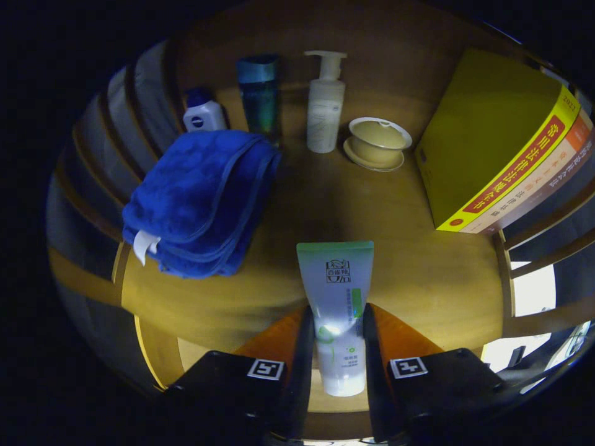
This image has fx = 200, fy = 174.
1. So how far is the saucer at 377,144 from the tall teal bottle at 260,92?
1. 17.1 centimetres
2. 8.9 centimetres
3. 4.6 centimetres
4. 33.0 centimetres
1
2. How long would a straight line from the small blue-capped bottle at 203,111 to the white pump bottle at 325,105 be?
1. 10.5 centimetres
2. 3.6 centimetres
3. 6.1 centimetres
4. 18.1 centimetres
4
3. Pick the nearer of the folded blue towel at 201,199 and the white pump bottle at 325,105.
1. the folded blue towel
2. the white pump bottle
1
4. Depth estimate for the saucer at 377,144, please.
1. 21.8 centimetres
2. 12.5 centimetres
1
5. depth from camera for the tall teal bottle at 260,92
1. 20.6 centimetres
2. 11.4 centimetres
1
